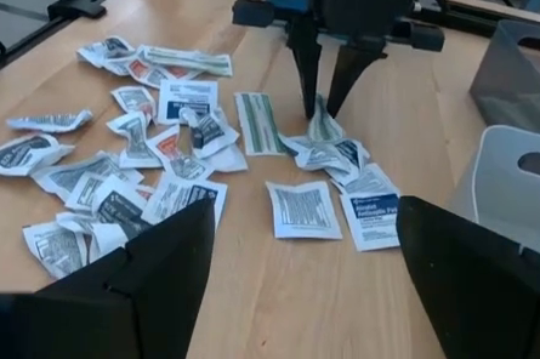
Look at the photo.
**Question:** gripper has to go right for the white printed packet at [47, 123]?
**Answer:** No.

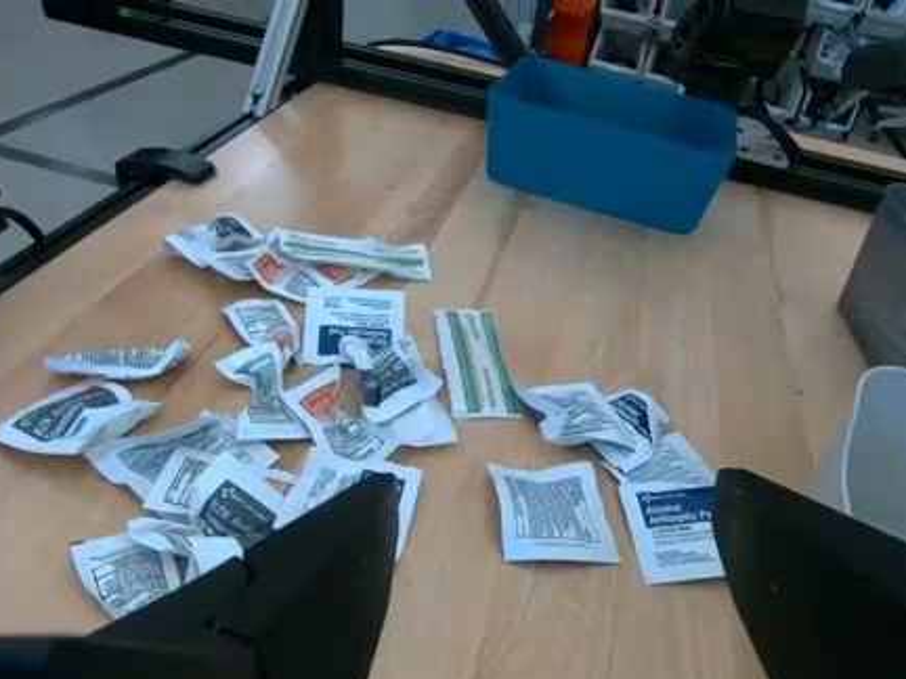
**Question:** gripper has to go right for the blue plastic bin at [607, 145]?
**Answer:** Yes.

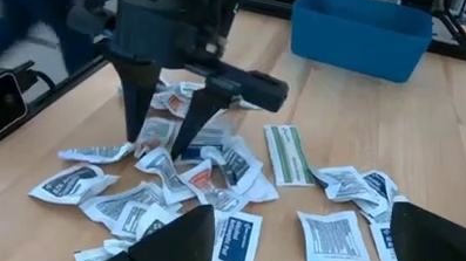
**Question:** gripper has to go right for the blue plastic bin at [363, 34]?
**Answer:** Yes.

